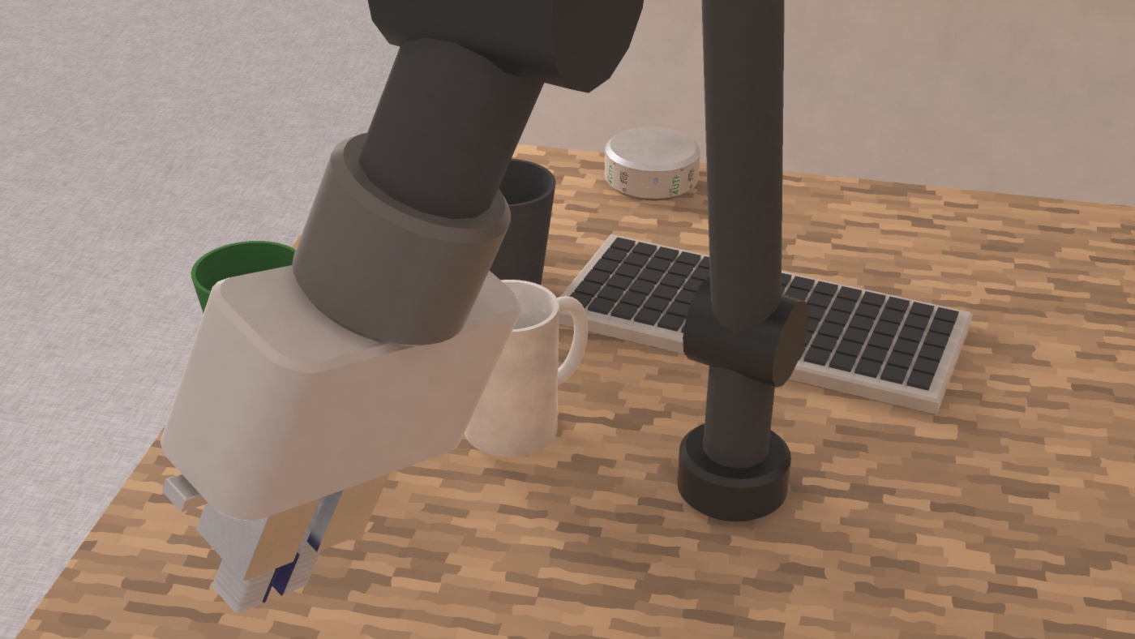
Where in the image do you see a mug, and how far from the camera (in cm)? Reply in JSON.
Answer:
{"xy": [528, 376], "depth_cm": 102.4}

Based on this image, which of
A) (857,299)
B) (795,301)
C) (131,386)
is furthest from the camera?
(131,386)

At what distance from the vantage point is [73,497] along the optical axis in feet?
7.178

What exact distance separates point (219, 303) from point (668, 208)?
3.037ft

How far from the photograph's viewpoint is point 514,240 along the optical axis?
1.170 m

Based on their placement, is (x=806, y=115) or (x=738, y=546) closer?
(x=738, y=546)

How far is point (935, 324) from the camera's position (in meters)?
1.174

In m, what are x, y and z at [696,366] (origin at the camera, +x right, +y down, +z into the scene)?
(0.096, 0.035, 1.152)

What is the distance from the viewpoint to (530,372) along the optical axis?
1.024 m

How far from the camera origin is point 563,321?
46.94 inches

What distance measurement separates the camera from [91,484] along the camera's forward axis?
87.12 inches

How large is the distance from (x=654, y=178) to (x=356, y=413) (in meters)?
0.898

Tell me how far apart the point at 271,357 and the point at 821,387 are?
0.734 metres

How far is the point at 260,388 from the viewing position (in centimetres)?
45.2

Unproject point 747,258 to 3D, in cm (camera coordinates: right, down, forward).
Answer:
(10.4, -3.5, 89.5)

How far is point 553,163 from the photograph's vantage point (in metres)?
1.430

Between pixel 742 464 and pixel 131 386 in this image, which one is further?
pixel 131 386

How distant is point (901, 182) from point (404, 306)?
4.281 feet
